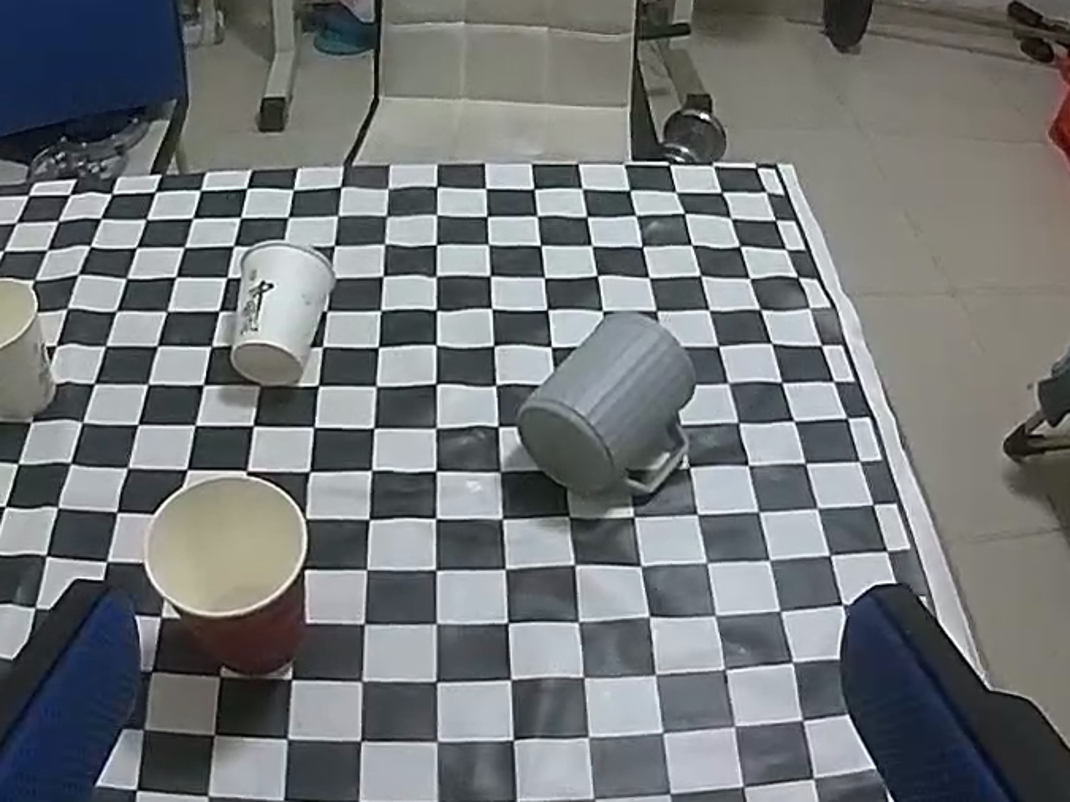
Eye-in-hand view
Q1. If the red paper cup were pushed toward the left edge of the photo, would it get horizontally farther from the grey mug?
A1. Yes.

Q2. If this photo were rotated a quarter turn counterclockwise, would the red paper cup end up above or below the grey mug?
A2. Below.

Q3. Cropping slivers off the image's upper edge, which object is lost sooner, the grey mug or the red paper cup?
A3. The grey mug.

